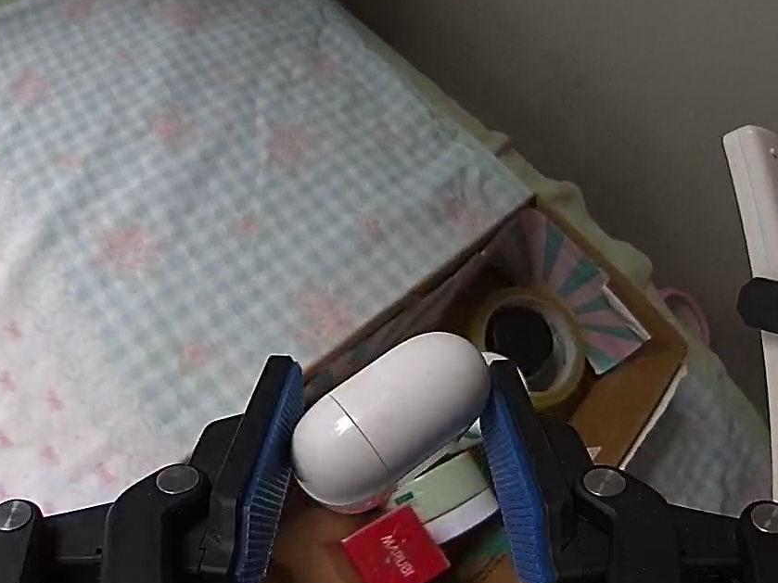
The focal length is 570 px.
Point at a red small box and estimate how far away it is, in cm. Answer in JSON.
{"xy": [395, 556], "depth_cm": 24.9}
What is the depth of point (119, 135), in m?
0.448
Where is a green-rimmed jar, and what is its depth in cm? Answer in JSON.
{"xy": [452, 488], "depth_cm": 31.4}
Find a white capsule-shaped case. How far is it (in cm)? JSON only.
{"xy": [390, 417], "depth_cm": 10.2}
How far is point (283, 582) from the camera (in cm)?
30.8
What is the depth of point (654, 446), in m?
0.428
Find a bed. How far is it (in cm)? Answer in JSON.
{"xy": [22, 238], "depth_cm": 37.5}
